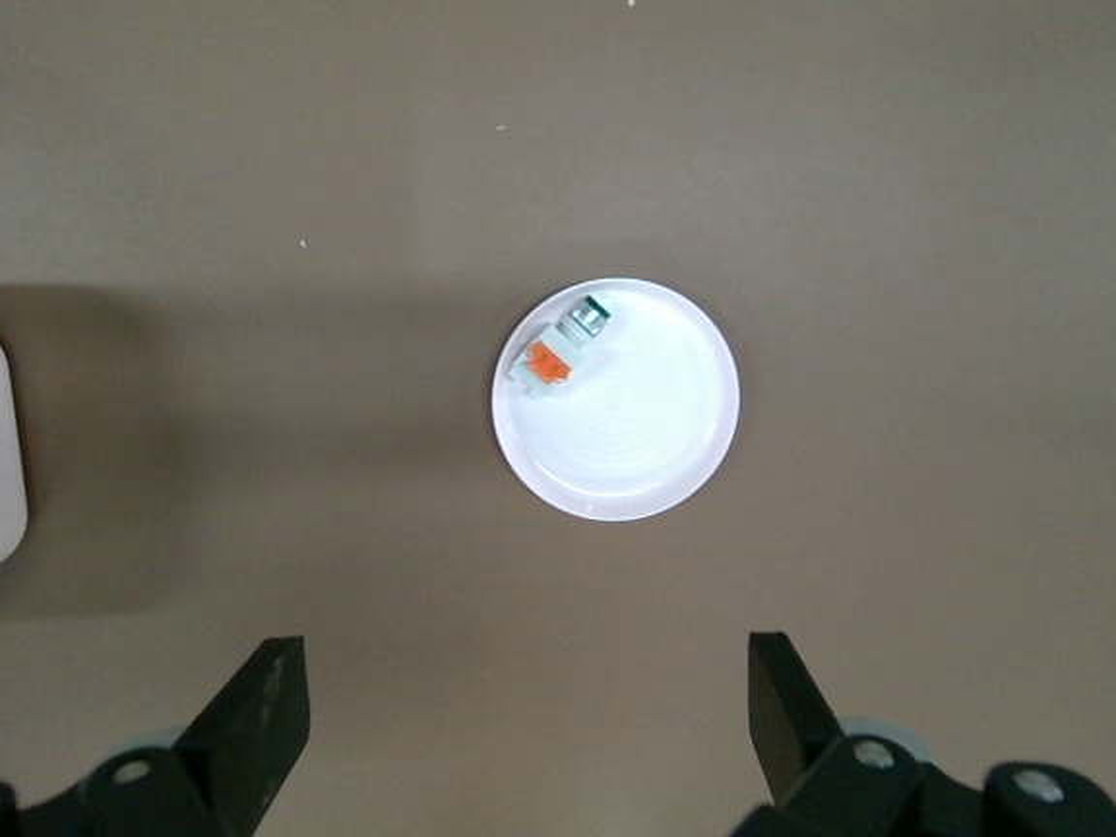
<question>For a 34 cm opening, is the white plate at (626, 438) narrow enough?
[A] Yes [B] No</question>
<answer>A</answer>
